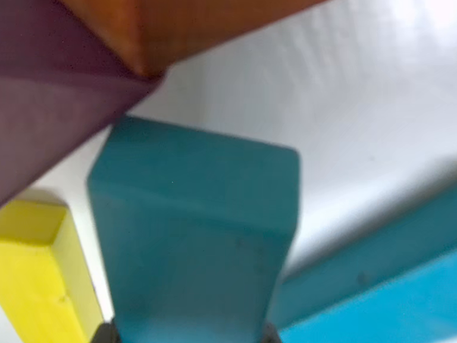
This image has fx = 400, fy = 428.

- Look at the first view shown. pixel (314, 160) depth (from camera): 9.6 centimeters
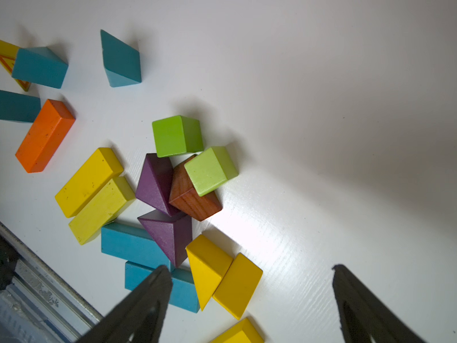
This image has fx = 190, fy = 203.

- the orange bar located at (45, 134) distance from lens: 23.7 centimeters
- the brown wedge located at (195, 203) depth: 17.9 centimeters
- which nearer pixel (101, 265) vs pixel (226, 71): pixel (226, 71)
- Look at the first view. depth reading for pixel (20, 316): 14.1 centimeters
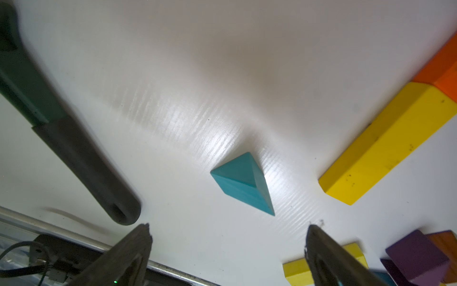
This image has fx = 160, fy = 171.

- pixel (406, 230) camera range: 16.9 centimeters
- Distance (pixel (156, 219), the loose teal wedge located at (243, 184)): 11.8 centimeters
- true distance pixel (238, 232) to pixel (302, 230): 6.9 centimeters
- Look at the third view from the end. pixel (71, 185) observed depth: 11.2 centimeters
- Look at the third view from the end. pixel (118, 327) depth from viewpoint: 8.5 centimeters
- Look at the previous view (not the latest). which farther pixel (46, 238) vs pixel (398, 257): pixel (46, 238)
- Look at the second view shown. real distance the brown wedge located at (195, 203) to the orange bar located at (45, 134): 19.8 centimeters
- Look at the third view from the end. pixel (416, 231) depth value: 10.1 centimeters
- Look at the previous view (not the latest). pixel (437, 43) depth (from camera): 12.7 centimeters
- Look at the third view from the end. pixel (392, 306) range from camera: 10.8 centimeters
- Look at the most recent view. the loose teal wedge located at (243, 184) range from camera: 11.2 centimeters
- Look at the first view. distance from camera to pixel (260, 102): 8.5 centimeters
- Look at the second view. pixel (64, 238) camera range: 26.4 centimeters
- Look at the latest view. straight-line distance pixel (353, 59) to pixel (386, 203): 13.7 centimeters
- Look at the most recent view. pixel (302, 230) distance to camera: 17.3 centimeters
